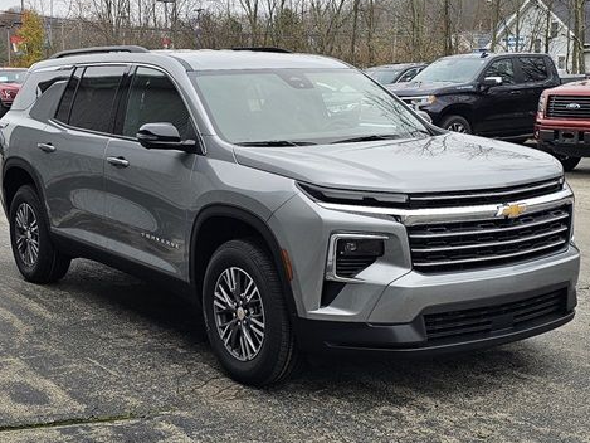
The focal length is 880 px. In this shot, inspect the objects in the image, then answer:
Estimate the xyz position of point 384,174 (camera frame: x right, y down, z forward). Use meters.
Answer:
(0.44, -0.24, 4.39)

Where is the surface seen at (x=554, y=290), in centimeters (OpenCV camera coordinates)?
(139, 37, 475)

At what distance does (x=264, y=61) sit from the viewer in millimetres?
5991

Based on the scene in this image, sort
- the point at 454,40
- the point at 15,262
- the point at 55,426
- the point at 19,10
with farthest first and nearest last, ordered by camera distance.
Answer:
the point at 19,10, the point at 454,40, the point at 15,262, the point at 55,426

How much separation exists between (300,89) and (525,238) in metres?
1.87

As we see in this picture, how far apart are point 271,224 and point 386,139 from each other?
128 cm

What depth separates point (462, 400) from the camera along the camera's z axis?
4544 mm

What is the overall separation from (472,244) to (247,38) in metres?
32.7

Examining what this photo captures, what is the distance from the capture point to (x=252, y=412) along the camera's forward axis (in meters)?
4.39

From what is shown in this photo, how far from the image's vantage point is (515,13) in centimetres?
3498

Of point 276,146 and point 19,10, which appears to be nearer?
point 276,146

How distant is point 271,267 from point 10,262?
13.6 feet

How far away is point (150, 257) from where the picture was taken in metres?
5.50

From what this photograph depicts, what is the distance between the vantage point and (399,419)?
14.1 ft

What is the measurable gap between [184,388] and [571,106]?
32.8 ft

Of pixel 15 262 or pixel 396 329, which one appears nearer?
pixel 396 329

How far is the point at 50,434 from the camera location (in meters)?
4.11

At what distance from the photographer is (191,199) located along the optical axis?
16.6 feet

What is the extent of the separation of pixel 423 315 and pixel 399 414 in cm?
52

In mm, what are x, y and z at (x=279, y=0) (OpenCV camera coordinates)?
(-626, -9155, 36318)

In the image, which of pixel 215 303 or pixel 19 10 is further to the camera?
pixel 19 10

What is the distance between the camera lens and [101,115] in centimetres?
622

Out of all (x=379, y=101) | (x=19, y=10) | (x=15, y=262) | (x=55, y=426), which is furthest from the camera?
(x=19, y=10)
